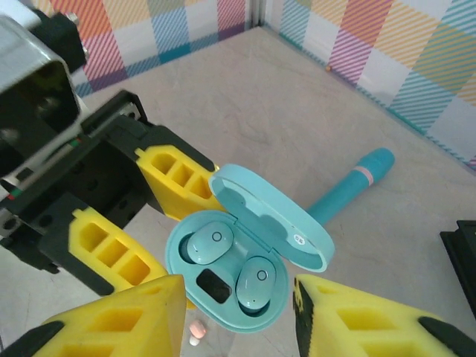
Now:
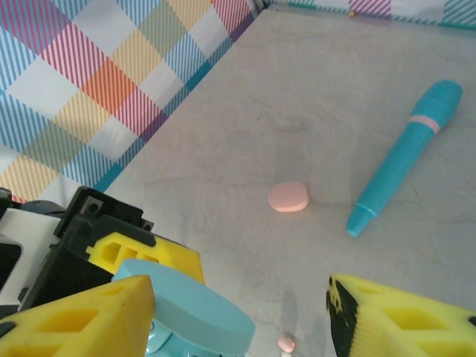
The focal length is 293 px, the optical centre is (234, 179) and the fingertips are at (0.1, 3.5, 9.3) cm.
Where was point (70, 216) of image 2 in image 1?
[107, 113]
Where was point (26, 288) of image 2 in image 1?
[31, 169]
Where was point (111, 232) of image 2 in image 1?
[167, 143]
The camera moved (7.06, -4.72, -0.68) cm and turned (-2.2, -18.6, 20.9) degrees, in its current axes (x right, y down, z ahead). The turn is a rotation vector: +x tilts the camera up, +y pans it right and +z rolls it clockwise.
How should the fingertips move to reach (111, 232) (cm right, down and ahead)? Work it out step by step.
Same point in image 1: (167, 143)
Lens distortion: small
Corrected for the turn = (167, 143) rotated by (2.2, 18.6, -20.9) degrees = (251, 141)
Disparity in x = 251 - 111 = 140 px
Pixels from centre = 251 - 234 = 17 px
Depth = (focal length × move right - pixels from centre × move ahead) / disparity = (293 × 7.06 - 17 × (-0.68)) / 140 = (2068.58 - (-11.56)) / 140 = 2080.14 / 140 = 14.9 cm
Right of the camera = (x - centre x) × depth / focal length = (111 - 234) × 14.9 / 293 = -6.3 cm
Down from the camera = (y - centre y) × depth / focal length = (232 - 179) × 14.9 / 293 = 2.7 cm
From the fingertips = (right, down, depth) - fingertips = (-6.3, 2.7, 14.9) - (0.1, 3.5, 9.3) = (-6.4, -0.8, 5.6) cm
Between the fingers? no
